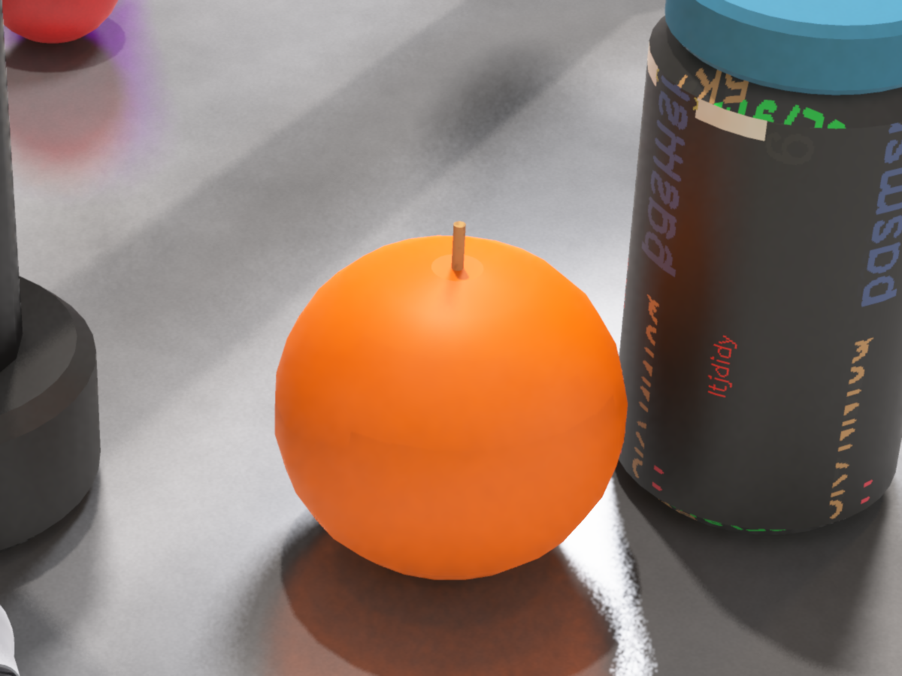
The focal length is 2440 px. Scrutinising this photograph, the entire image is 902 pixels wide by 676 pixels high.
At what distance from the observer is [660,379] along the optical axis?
524 mm

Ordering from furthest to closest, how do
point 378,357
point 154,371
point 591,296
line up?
point 591,296 > point 154,371 > point 378,357

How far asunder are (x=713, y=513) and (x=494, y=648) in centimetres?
6.2

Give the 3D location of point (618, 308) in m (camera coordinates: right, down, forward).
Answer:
(0.042, -0.007, 0.615)

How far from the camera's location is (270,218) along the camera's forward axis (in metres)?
0.646

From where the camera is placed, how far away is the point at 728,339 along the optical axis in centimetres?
50.7

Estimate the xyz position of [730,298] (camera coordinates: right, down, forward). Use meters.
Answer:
(0.058, -0.008, 0.502)

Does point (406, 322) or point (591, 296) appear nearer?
point (406, 322)

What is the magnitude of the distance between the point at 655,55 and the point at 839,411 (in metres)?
0.085

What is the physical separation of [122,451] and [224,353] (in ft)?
0.152

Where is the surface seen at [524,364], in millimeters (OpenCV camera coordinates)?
(15, 5, 483)

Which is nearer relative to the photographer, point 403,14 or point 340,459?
point 340,459

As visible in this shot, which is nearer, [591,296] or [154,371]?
[154,371]

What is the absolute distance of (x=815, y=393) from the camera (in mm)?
511

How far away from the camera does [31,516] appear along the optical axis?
1.698 ft

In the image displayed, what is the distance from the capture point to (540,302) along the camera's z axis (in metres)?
0.493

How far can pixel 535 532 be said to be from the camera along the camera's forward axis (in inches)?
19.45

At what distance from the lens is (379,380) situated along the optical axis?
48.1 cm

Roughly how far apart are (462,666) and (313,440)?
56 millimetres

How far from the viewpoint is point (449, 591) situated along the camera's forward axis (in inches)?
20.36

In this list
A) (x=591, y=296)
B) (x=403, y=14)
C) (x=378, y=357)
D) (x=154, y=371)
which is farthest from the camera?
(x=403, y=14)

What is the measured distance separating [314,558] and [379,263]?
0.069 m
